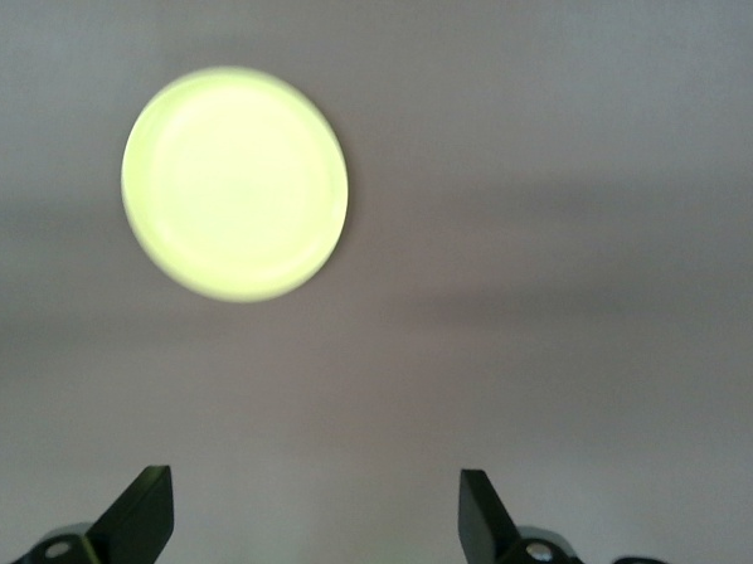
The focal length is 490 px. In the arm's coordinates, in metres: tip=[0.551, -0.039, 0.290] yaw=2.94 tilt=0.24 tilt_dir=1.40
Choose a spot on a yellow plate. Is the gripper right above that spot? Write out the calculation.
Yellow plate: at (233, 175)
Spot straight below the gripper: (334, 254)
Offset right in the picture: about -0.083 m
Offset up in the picture: about 0.072 m
Picture right, in the arm's axes = (cos(yaw), sin(yaw)) = (cos(2.94), sin(2.94)) = (-0.980, 0.200)
Picture up, in the arm's axes = (-sin(yaw), cos(yaw)) = (-0.200, -0.980)
Move = offset right * picture right + offset up * picture up = -0.083 * (-0.980, 0.200) + 0.072 * (-0.200, -0.980) = (0.067, -0.087) m
New position = tip + move = (0.551, -0.039) + (0.067, -0.087) = (0.618, -0.126) m
Length of the move = sqrt(0.067^2 + (-0.087)^2) = 0.110 m
Lined up (within 0.02 m)? 0.110 >= 0.02, so no
